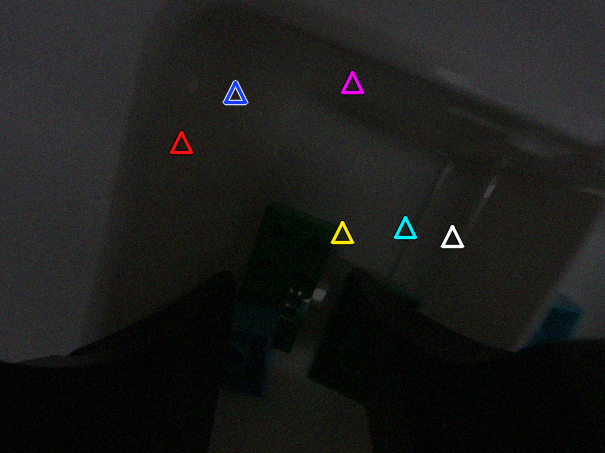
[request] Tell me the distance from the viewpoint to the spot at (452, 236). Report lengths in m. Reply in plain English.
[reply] The depth is 0.159 m.
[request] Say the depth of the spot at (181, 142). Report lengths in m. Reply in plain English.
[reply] About 0.160 m from the camera.
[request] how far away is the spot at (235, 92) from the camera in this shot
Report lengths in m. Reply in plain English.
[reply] About 0.152 m from the camera.
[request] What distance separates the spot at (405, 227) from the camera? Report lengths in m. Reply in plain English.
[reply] Estimated at 0.160 m.
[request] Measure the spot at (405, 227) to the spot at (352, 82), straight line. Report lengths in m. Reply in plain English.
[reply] Estimated: 0.064 m.
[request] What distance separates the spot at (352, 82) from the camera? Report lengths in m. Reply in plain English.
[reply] Its depth is about 0.147 m.
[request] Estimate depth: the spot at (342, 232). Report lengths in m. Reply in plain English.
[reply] About 0.163 m.
